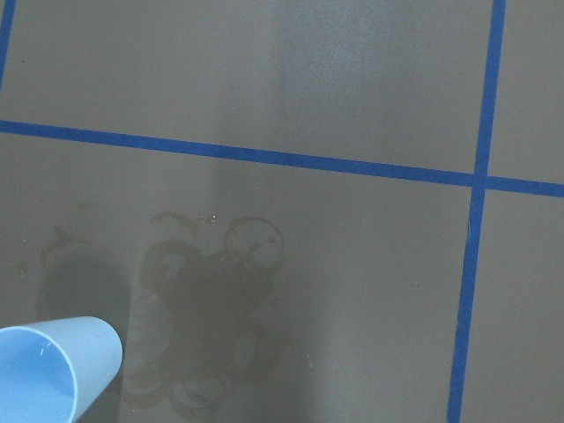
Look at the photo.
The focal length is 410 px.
how far away is the surface at [479, 112] from the camera in this shot
31.4cm.

Tell me the distance between the camera and the surface at [295, 281].
31.6cm.

Not the pixel distance, the real one: how far is the surface at [295, 281] from the surface at [330, 118]?
13.1cm.

Depth of the surface at [305, 30] from the viewer?
32.4cm.

depth of the surface at [330, 118]
32.0cm.

